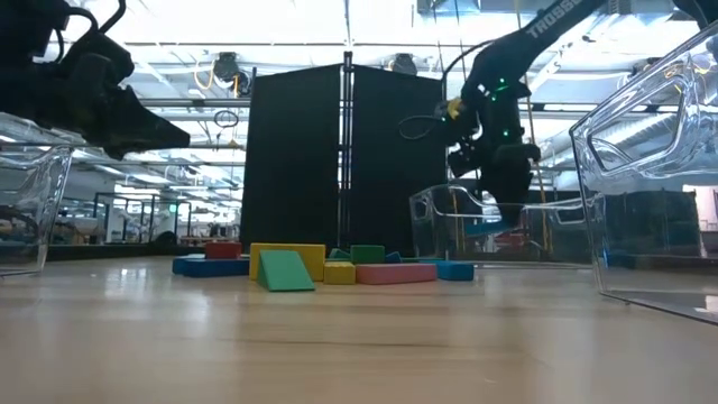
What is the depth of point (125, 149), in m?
0.431
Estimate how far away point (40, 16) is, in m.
0.373
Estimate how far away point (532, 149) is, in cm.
46.6
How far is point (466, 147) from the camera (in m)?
0.534
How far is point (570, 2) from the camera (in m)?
0.511
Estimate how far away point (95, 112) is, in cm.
37.5
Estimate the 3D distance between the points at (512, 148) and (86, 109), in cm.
46.2
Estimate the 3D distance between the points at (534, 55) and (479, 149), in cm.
17.5
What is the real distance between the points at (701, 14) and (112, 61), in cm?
64.8
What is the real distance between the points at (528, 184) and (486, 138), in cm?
9.1
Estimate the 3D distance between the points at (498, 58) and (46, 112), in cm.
56.9
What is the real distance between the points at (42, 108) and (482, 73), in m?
0.553
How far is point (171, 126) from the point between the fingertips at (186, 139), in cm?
2.5
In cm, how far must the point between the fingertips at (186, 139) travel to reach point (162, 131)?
3.1
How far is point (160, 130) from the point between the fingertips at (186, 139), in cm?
3.2
